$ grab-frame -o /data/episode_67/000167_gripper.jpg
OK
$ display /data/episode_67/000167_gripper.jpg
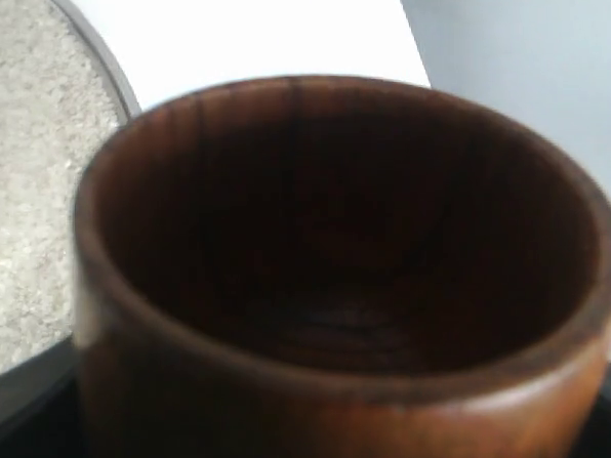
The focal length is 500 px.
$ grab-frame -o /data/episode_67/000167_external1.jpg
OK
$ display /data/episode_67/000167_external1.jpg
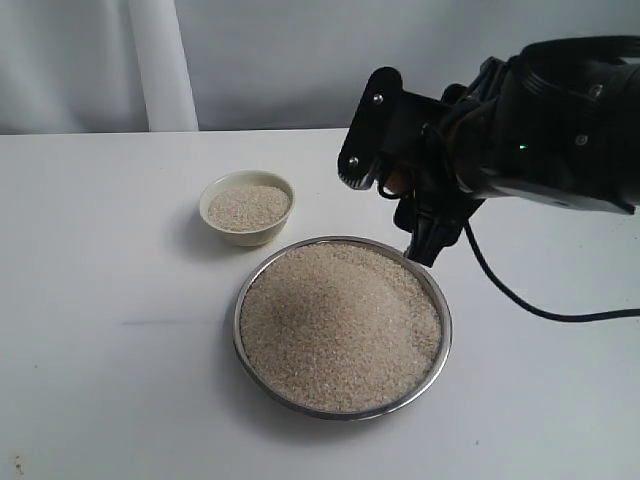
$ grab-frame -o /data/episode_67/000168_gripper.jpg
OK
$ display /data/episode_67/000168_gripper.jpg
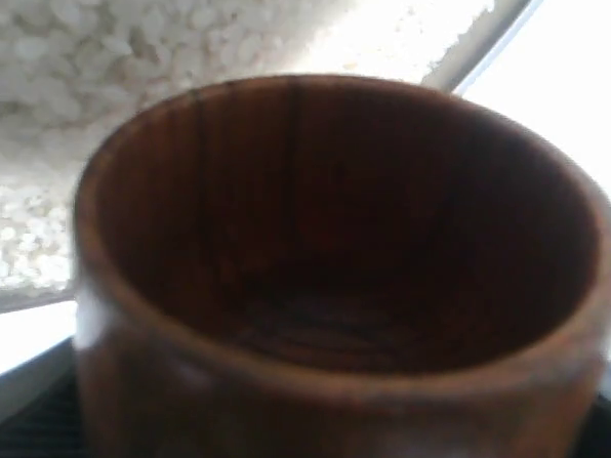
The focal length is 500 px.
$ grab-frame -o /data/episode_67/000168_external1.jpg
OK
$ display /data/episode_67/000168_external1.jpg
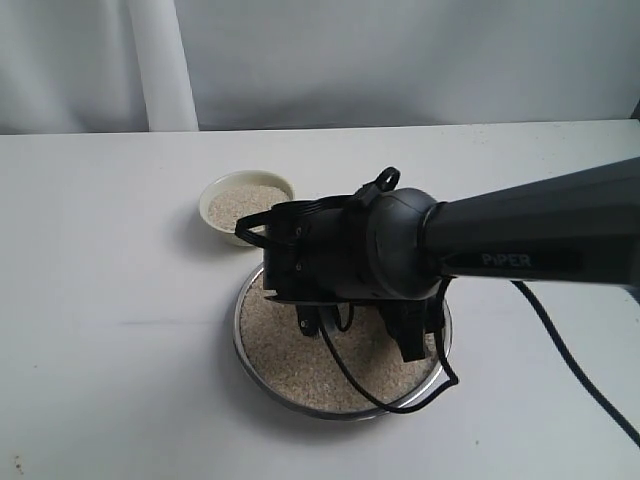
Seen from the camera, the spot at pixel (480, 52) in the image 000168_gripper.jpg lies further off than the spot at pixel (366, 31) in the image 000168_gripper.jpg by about 1.1 inches.
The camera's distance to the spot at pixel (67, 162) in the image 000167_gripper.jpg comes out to 9.5 inches.
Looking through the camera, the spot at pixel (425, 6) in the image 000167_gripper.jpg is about 19.4 inches away.
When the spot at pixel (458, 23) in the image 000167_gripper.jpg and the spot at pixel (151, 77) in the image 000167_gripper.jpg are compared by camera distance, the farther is the spot at pixel (458, 23) in the image 000167_gripper.jpg.
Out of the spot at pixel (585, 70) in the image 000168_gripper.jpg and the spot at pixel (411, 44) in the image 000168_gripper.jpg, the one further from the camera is the spot at pixel (585, 70) in the image 000168_gripper.jpg.
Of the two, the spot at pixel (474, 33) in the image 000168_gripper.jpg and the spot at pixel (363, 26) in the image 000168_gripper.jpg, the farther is the spot at pixel (474, 33) in the image 000168_gripper.jpg.
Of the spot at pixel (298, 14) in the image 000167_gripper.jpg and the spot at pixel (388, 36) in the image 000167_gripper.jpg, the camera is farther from the spot at pixel (388, 36) in the image 000167_gripper.jpg.
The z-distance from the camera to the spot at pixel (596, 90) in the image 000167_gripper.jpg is 16.8 inches.
